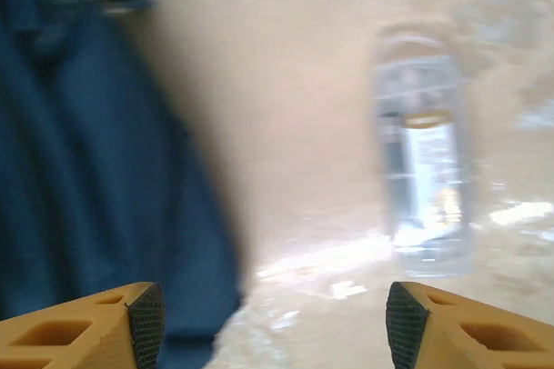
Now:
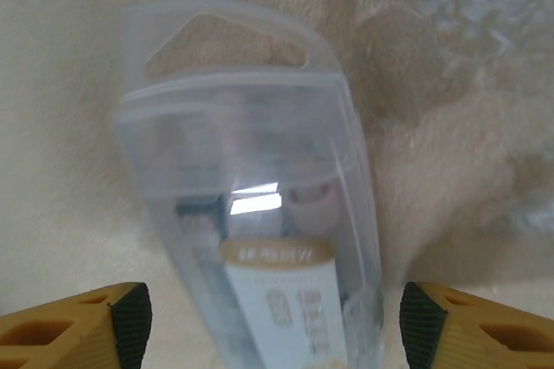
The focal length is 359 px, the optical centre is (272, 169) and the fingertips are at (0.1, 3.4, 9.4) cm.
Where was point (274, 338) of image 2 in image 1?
[420, 170]
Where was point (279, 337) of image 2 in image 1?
[422, 169]
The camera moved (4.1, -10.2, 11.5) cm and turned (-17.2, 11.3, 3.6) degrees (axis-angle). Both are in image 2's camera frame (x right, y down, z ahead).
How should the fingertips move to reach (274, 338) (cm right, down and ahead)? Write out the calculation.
In image 1: (420, 170)
Lens distortion: small
Corrected for the turn = (420, 170) rotated by (17.2, -11.3, -3.6) degrees = (343, 55)
Parallax in y = 55 - 338 = -283 px
Pixels from centre = 55 - 169 = -114 px
Depth = (focal length · move down - pixels from centre · move ahead) / parallax = (359 · (-10.2) - (-114) · 11.5) / (-283) = (-3661.8 - (-1311)) / (-283) = -2350.8 / (-283) = 8.3 cm
Right of the camera = (x - centre x) · depth / focal length = (274 - 272) · 8.3 / 359 = 0.0 cm
Down from the camera = (y - centre y) · depth / focal length = (338 - 169) · 8.3 / 359 = 3.9 cm
Offset = (right, down, depth) - fingertips = (0.0, 3.9, 8.3) - (0.1, 3.4, 9.4) = (-0.1, 0.5, -1.1) cm
Between the fingers? yes
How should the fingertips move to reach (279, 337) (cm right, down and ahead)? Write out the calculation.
In image 1: (422, 169)
Lens distortion: small
Corrected for the turn = (422, 169) rotated by (17.2, -11.3, -3.6) degrees = (345, 54)
Parallax in y = 54 - 337 = -283 px
Pixels from centre = 54 - 169 = -115 px
Depth = (focal length · move down - pixels from centre · move ahead) / parallax = (359 · (-10.2) - (-115) · 11.5) / (-283) = (-3661.8 - (-1322.5)) / (-283) = -2339.3 / (-283) = 8.3 cm
Right of the camera = (x - centre x) · depth / focal length = (279 - 272) · 8.3 / 359 = 0.2 cm
Down from the camera = (y - centre y) · depth / focal length = (337 - 169) · 8.3 / 359 = 3.9 cm
Offset = (right, down, depth) - fingertips = (0.2, 3.9, 8.3) - (0.1, 3.4, 9.4) = (0.1, 0.5, -1.1) cm
Between the fingers? yes
